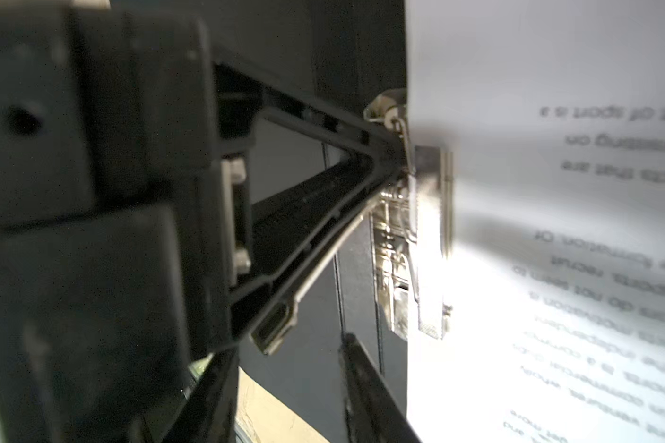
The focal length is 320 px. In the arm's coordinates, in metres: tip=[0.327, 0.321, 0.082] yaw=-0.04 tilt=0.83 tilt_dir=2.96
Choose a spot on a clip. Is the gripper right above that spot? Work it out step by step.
Clip: at (398, 238)
Where the gripper would land: (394, 264)
Offset right in the picture: about 0.001 m
Offset up in the picture: about 0.012 m
Picture right, in the arm's axes = (cos(yaw), sin(yaw)) = (cos(-0.04), sin(-0.04)) = (0.999, -0.040)
Picture up, in the arm's axes = (-sin(yaw), cos(yaw)) = (0.040, 0.999)
Move = offset right * picture right + offset up * picture up = 0.001 * (0.999, -0.040) + 0.012 * (0.040, 0.999) = (0.001, 0.012) m
New position = tip + move = (0.327, 0.321) + (0.001, 0.012) = (0.328, 0.333) m
Distance to move = sqrt(0.001^2 + 0.012^2) = 0.012 m
Lined up (within 0.02 m)? 0.012 < 0.02, so yes
